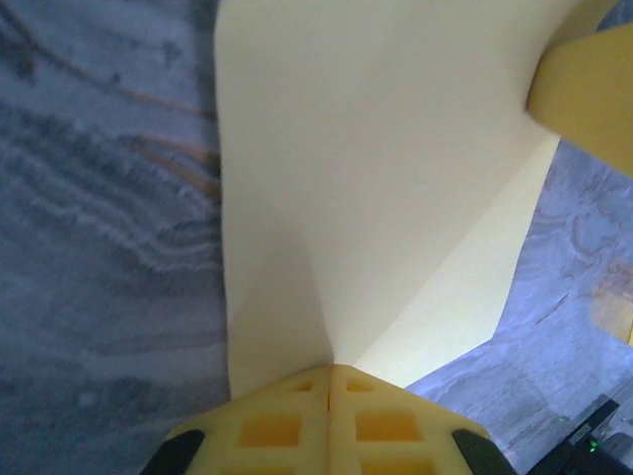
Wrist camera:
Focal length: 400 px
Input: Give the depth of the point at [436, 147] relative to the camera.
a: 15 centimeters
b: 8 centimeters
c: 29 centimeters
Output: b: 8 centimeters
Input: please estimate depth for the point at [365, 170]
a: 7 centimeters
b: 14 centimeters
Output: a: 7 centimeters
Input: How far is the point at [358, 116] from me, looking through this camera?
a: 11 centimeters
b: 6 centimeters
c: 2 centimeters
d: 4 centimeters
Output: b: 6 centimeters
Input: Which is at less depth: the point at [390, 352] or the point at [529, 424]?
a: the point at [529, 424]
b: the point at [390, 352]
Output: b: the point at [390, 352]
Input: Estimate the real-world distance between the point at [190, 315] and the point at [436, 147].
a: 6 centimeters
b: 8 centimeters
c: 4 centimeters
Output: a: 6 centimeters
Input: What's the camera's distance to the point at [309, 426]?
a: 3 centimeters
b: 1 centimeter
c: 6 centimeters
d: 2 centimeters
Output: c: 6 centimeters
